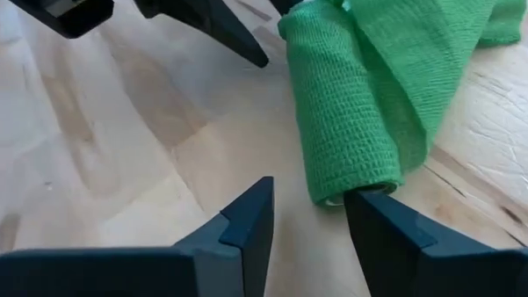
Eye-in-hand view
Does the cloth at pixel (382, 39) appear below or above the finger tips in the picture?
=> above
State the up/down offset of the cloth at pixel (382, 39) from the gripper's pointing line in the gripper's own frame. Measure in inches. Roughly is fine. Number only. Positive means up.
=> 2
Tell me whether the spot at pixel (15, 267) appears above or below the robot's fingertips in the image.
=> below
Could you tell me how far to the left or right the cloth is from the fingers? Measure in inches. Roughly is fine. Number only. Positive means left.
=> -1
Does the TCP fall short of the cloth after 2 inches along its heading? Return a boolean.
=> false
